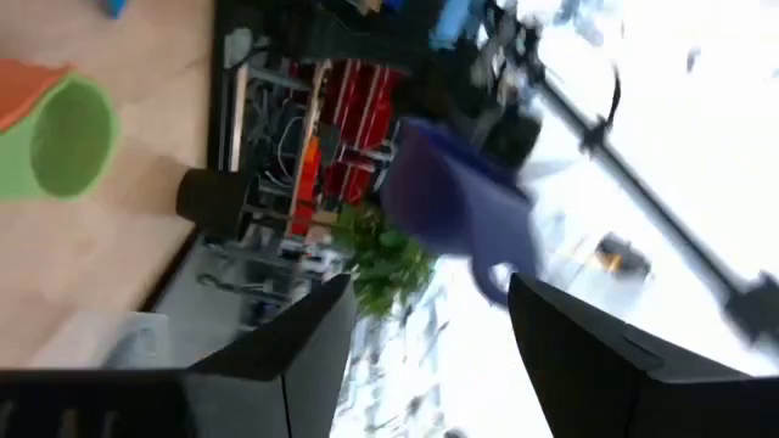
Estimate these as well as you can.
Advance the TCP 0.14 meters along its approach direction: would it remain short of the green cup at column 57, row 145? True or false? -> True.
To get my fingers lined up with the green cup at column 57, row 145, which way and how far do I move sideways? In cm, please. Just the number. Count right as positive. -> -23.8
